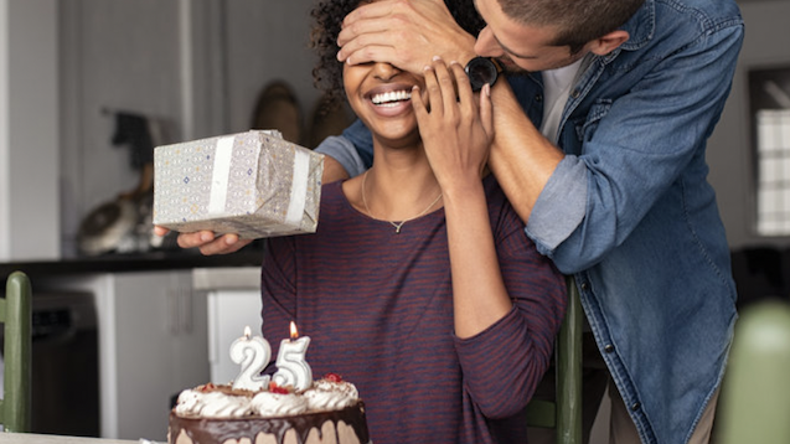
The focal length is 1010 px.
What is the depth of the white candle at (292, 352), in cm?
103.0
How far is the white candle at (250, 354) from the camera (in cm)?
105.0
